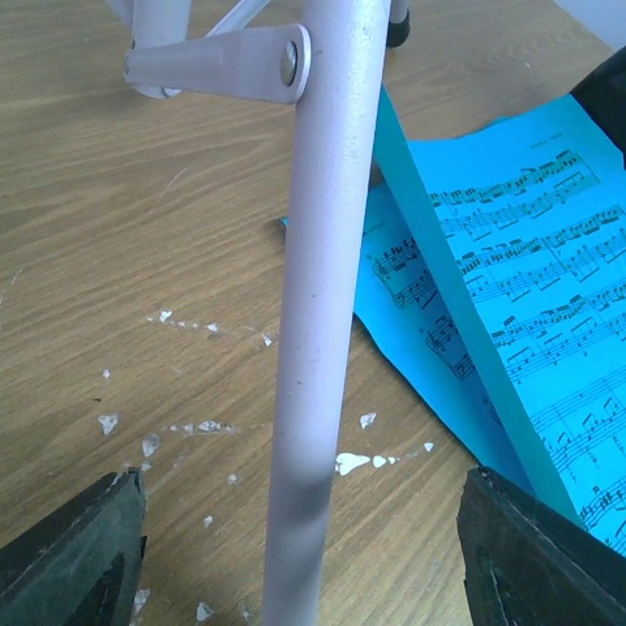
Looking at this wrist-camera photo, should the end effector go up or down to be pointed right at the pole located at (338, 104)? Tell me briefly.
Shift up.

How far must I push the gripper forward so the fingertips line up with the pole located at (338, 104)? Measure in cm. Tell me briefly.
Approximately 0.8 cm.

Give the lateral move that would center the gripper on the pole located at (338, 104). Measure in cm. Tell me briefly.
Probably 0.5 cm right.

